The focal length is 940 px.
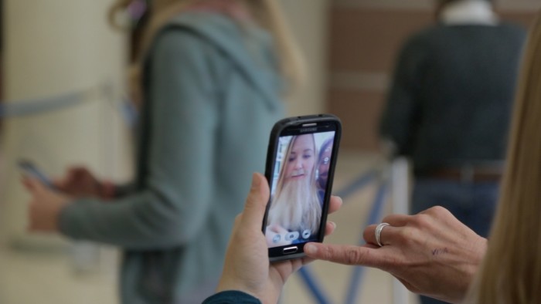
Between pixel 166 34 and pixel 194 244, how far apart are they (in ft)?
1.33

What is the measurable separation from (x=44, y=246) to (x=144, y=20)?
3.43 m

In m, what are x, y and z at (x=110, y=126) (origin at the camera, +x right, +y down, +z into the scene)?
(-0.94, -0.15, 5.56)

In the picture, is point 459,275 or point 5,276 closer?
point 459,275

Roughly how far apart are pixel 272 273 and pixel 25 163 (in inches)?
46.6

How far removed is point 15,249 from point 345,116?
169 inches

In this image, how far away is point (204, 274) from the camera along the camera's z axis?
71.0 inches

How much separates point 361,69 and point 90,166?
3928mm

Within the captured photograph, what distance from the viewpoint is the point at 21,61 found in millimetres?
5602

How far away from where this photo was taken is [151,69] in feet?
5.82

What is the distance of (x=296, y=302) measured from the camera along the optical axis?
4.57m

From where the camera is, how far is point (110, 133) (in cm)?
561

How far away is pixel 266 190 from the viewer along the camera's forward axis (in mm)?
1040

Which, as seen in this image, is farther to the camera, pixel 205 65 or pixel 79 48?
pixel 79 48

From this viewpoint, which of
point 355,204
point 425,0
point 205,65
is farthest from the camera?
point 425,0

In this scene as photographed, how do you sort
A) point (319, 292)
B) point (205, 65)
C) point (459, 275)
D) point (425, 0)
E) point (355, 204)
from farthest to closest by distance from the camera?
point (425, 0)
point (355, 204)
point (319, 292)
point (205, 65)
point (459, 275)

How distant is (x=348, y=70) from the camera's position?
9.10m

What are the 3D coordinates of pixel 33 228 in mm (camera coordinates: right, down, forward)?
(-467, 152, 1854)

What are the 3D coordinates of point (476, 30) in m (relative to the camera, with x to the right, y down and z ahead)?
(0.69, -0.41, 3.16)

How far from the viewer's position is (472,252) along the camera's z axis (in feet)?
3.54

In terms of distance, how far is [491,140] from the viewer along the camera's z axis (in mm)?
3117

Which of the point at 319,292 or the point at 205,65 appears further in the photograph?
the point at 319,292

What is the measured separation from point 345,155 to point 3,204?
399cm
